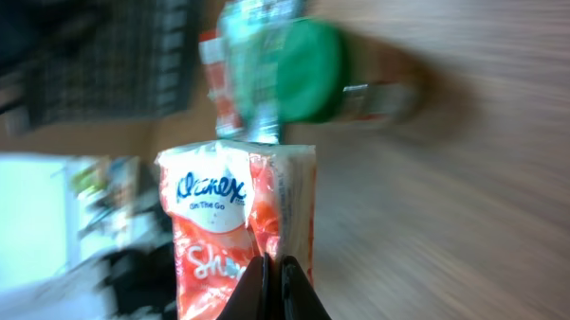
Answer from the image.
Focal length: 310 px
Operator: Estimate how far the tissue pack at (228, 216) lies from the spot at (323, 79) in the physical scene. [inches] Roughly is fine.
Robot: 4 inches.
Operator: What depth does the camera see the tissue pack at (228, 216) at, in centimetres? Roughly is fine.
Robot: 11 centimetres.
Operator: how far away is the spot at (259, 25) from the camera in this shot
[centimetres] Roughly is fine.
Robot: 34 centimetres.
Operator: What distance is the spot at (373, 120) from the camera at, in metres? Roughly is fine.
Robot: 0.22 metres.
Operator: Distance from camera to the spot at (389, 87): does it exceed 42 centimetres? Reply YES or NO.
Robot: NO.
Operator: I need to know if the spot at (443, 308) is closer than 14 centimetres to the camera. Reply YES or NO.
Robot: NO.
